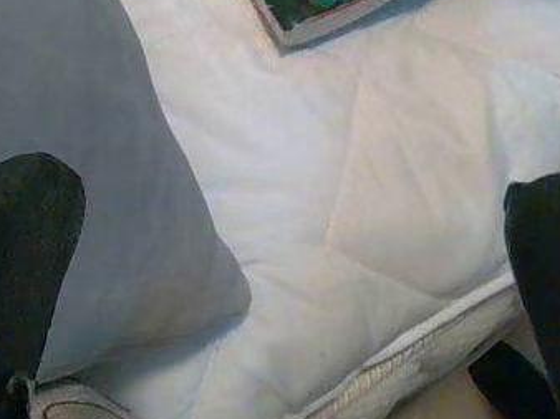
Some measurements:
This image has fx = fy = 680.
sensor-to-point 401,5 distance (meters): 0.33
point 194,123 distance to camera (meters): 0.30
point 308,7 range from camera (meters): 0.32
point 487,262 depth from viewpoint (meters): 0.33
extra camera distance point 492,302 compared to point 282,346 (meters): 0.05
